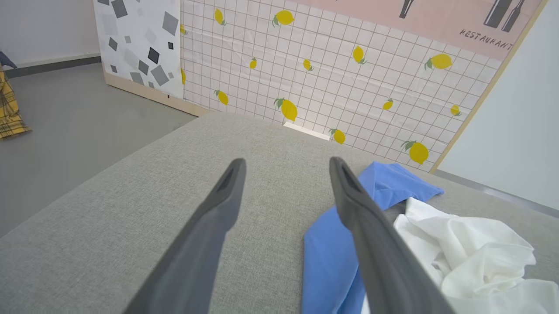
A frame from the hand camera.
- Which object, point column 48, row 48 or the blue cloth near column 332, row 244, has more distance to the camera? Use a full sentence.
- Between the blue cloth near column 332, row 244 and point column 48, row 48, the one that lies farther from the camera is point column 48, row 48.
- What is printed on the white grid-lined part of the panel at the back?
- It has yellow lemons with green leaves scattered over a grid of thin lines.
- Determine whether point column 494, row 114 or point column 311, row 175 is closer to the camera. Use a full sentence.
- Of point column 494, row 114 and point column 311, row 175, the lower depth value goes to point column 311, row 175.
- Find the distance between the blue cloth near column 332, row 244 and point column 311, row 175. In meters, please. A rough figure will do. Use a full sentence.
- The vector from the blue cloth near column 332, row 244 to point column 311, row 175 has a length of 0.14 m.
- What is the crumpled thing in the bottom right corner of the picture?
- A white cloth
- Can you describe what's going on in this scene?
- Two dark gripper fingers reach over a plain grey surface, with crumpled blue and white fabric lying on the right. Behind it stands a decorated panel with printed patterns and a pink strip along the top. A bit of yellow checked fabric shows at the far left.
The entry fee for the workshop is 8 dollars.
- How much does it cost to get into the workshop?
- The workshop entry fee is 8 dollars.
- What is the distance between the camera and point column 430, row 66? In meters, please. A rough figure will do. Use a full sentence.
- Point column 430, row 66 has a depth from the camera of 0.74 m.
